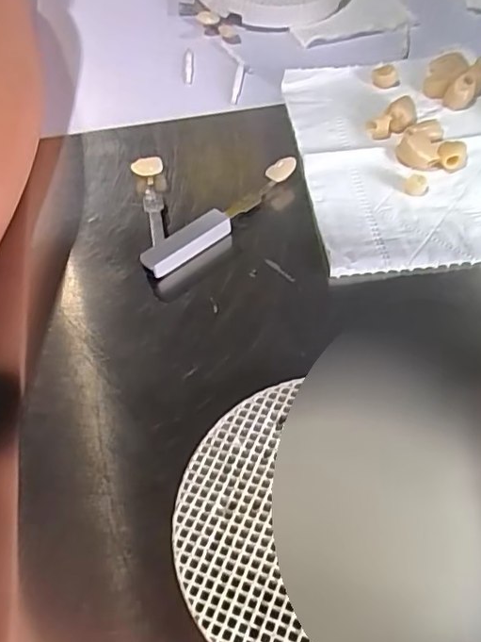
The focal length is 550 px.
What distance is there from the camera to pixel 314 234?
0.190 m

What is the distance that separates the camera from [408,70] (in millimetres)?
247

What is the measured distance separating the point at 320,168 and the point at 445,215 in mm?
49

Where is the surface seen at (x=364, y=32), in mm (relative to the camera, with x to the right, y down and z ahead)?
(58, -133, 264)

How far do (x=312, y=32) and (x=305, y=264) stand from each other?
0.142 metres

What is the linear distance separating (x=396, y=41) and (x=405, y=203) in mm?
110

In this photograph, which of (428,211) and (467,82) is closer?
(428,211)

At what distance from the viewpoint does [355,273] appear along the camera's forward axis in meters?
0.181

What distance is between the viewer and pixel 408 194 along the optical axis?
0.659ft

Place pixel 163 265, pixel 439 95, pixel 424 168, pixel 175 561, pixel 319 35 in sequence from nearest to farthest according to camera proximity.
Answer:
pixel 175 561 < pixel 163 265 < pixel 424 168 < pixel 439 95 < pixel 319 35

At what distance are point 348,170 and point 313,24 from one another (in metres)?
0.102

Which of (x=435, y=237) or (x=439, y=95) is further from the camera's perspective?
(x=439, y=95)

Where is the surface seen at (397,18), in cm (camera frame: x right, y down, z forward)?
(7.5, -14.4, 27.2)

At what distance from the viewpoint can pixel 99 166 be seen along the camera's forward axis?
220 mm

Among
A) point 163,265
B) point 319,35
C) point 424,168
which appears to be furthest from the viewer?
point 319,35

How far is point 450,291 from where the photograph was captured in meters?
0.185

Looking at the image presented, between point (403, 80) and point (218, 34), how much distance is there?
0.302 feet

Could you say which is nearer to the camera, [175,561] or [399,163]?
[175,561]

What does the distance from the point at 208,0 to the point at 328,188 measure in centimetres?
13.7

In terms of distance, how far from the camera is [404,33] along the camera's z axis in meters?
0.267

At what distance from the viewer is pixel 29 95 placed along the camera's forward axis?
22.3 centimetres

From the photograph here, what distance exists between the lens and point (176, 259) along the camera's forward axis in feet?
0.607

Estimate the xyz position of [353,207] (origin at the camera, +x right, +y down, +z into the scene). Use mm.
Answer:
(40, -40, 197)
